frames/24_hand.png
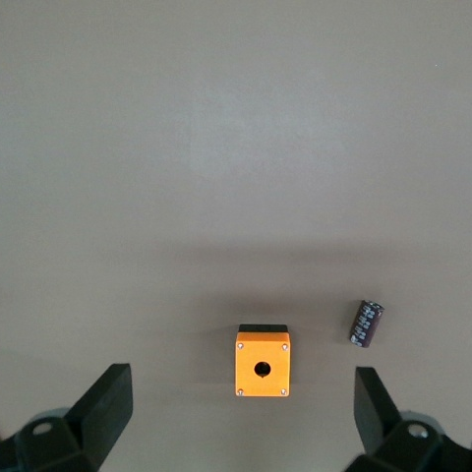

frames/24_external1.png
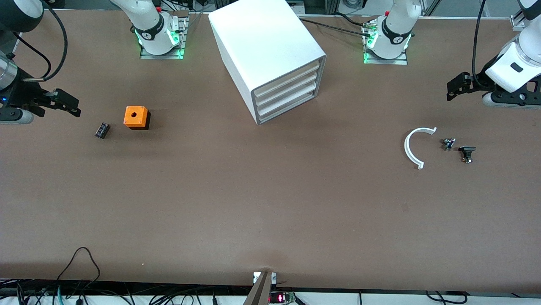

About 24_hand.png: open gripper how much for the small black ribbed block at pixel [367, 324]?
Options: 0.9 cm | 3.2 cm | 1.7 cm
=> 3.2 cm
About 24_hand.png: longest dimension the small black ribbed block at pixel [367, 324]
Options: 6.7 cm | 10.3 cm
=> 6.7 cm
